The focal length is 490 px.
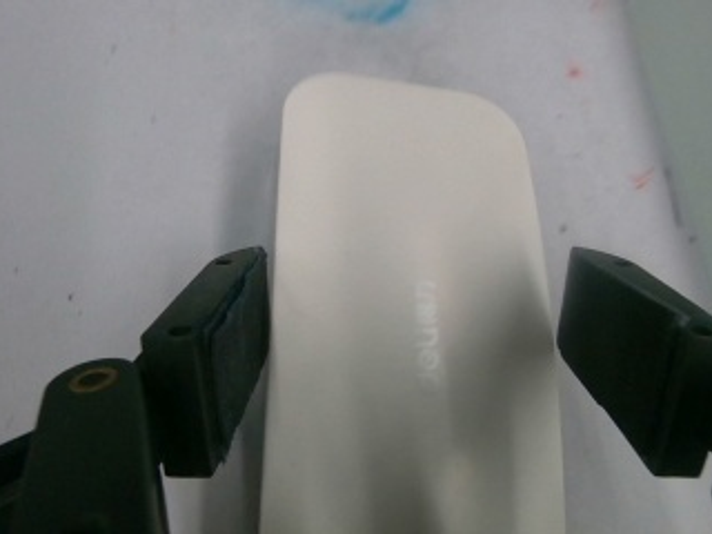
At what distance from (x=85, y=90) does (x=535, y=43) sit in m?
0.14

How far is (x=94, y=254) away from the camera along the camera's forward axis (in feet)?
0.39

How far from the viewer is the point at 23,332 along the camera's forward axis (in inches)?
4.43

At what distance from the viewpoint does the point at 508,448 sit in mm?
104

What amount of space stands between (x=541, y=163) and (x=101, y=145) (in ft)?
0.42

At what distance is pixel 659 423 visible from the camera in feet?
0.24

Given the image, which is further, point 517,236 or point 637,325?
point 517,236

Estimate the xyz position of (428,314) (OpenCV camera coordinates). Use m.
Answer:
(0.016, 0.011, 0.108)

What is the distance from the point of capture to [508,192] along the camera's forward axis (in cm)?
12.2

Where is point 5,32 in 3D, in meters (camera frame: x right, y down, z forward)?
(-0.091, -0.061, 0.129)

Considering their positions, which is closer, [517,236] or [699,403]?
[699,403]

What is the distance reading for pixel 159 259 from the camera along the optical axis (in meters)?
0.12

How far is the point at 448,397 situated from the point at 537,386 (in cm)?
1.9

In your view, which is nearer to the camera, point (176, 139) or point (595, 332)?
point (595, 332)

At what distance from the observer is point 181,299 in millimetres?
78

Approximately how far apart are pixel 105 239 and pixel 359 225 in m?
0.06

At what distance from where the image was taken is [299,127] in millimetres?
118

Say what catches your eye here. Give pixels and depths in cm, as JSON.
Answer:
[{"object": "eraser", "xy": [408, 277], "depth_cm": 11.0}]
